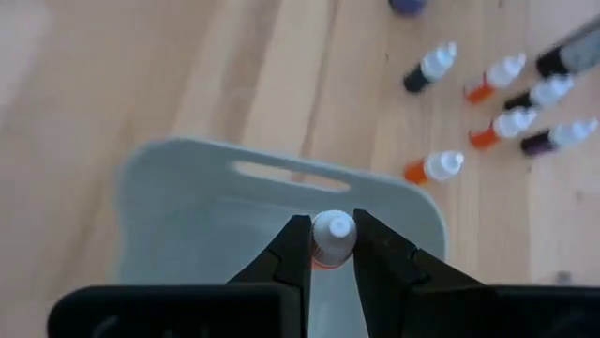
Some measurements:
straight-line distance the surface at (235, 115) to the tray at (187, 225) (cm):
7.6
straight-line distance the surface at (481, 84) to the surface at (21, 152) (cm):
31.4
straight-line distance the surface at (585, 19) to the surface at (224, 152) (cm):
38.9
